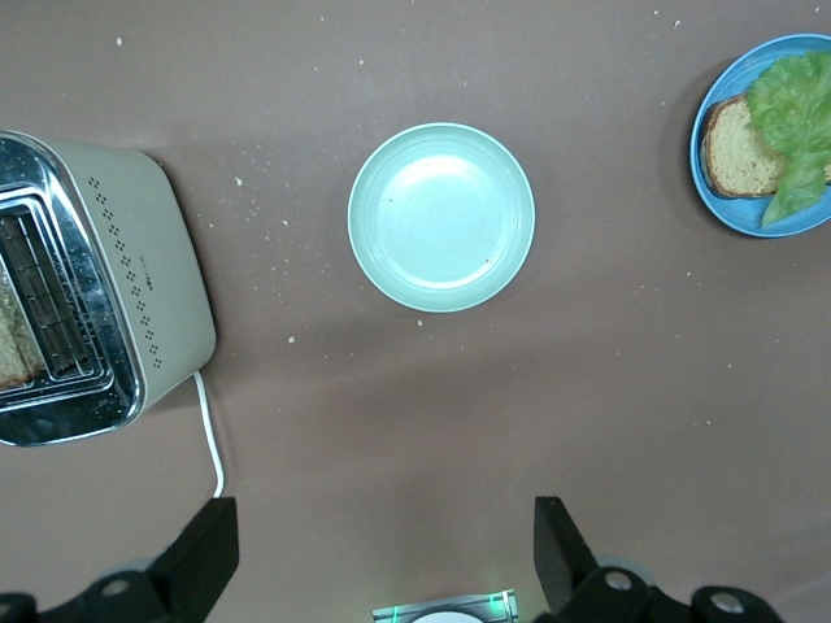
If the toaster were nudged toward the picture's centre line, which way would it travel, left or right?
Answer: Right
After spinning the image a full circle, would the toaster lie left or right of centre?
Answer: Left
